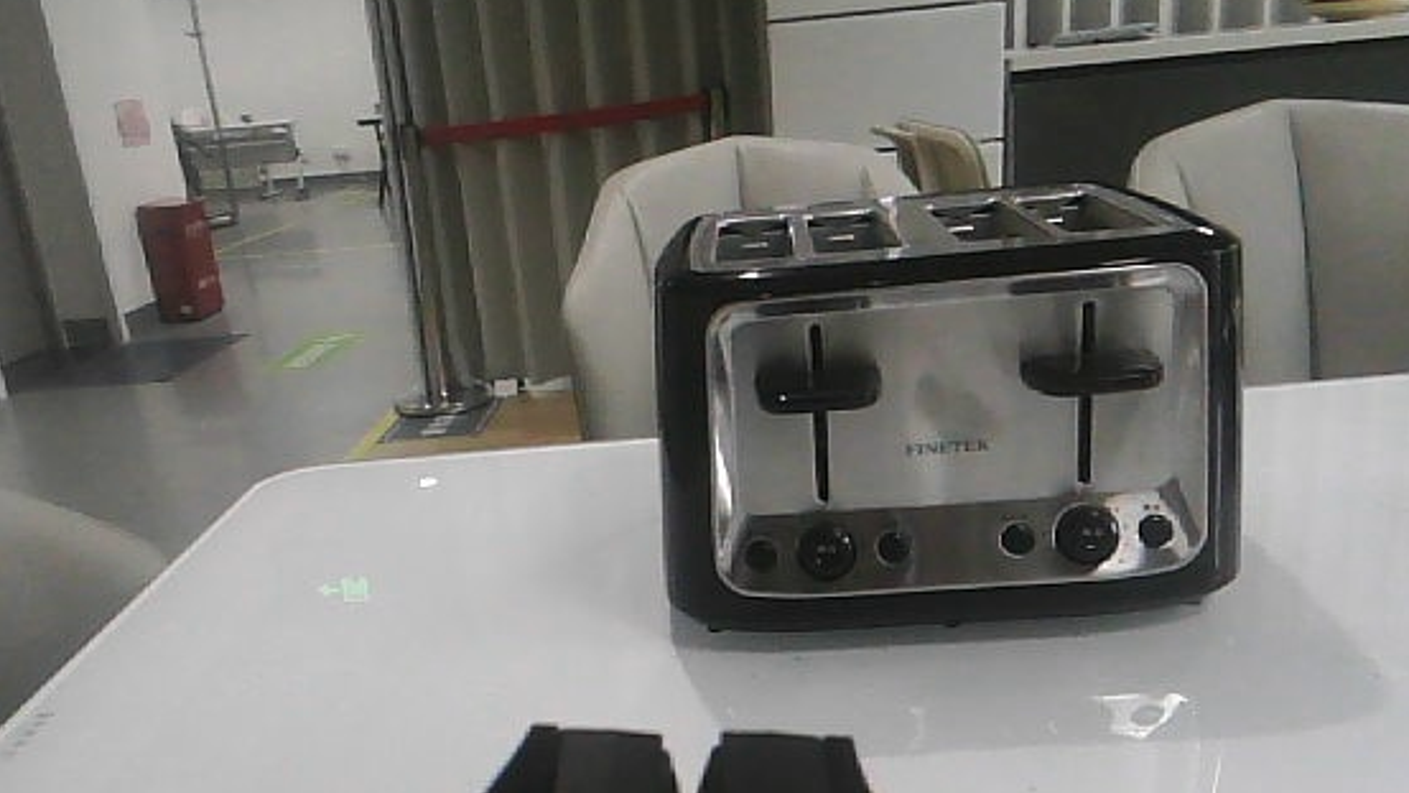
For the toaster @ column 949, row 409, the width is 0.248 metres.
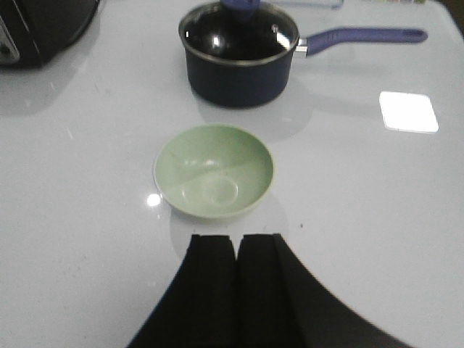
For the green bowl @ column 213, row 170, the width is 0.135 metres.
